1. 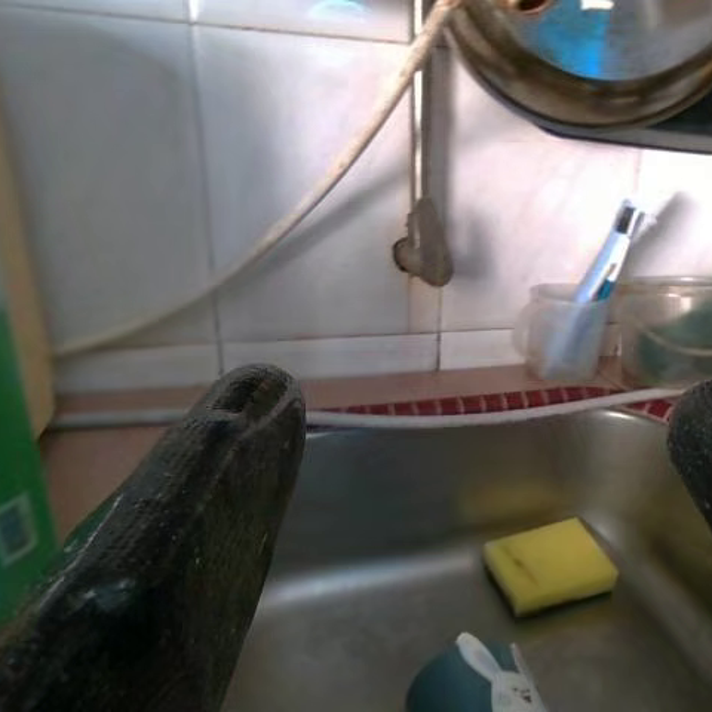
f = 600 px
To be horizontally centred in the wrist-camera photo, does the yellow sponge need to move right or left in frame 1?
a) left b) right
a

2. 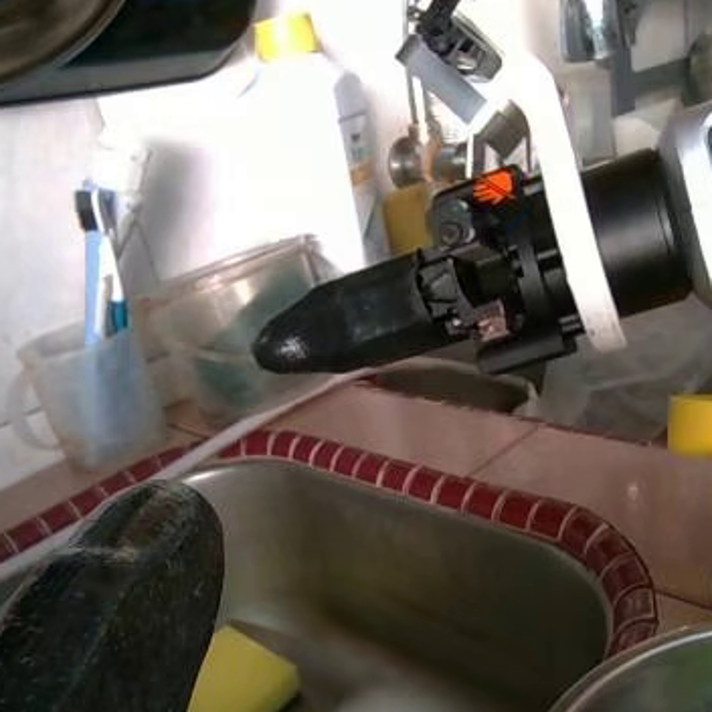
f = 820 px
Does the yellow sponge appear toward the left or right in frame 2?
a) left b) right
a

